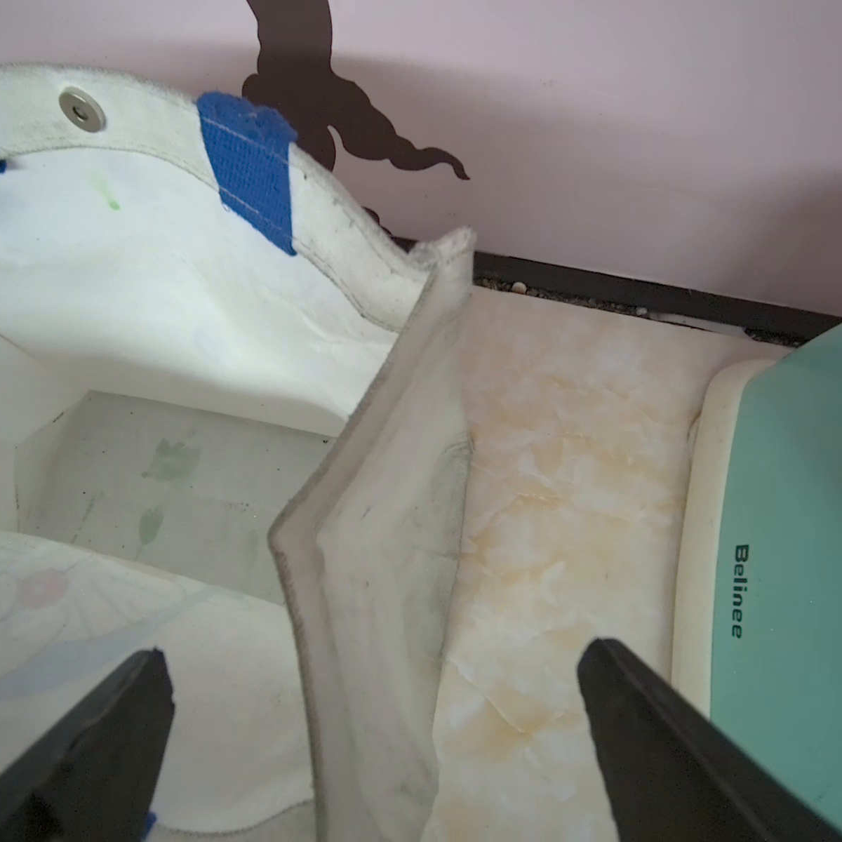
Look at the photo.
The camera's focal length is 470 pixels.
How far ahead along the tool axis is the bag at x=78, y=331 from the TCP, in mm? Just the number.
210

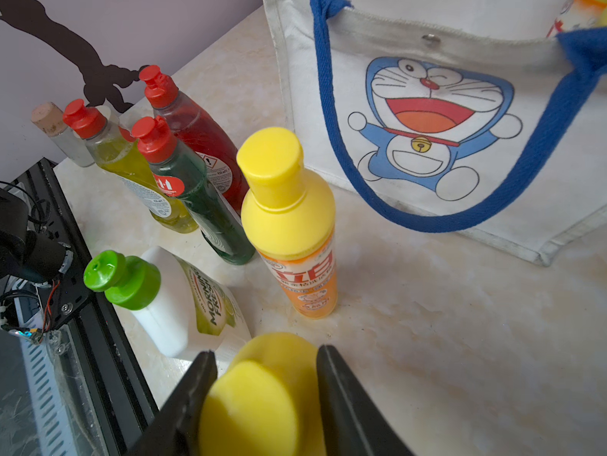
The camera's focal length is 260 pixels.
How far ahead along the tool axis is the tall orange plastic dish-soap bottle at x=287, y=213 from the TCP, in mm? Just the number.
51

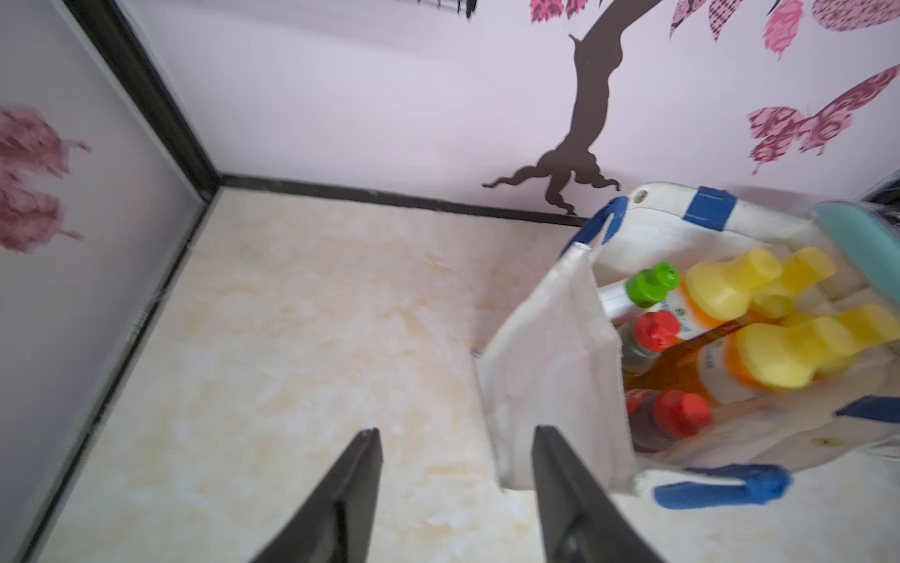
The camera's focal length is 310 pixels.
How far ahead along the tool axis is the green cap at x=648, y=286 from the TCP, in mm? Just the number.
183

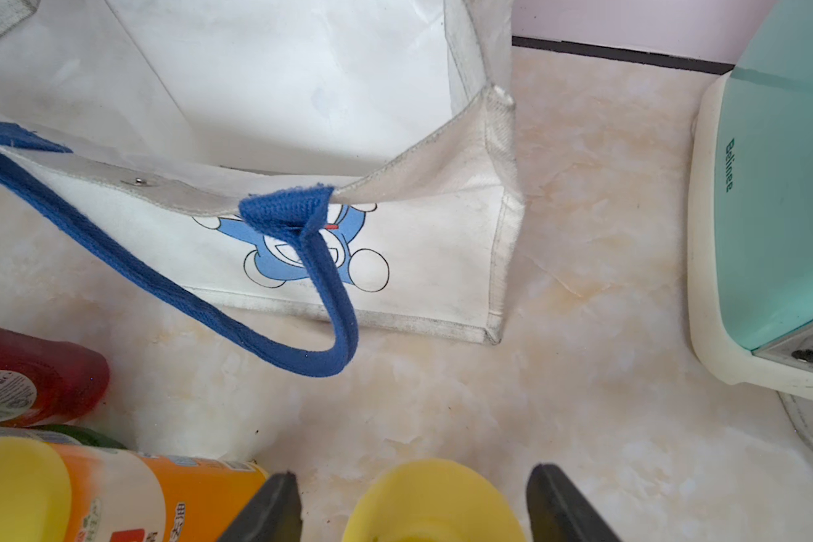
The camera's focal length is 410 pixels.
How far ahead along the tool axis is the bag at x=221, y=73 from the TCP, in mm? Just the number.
317

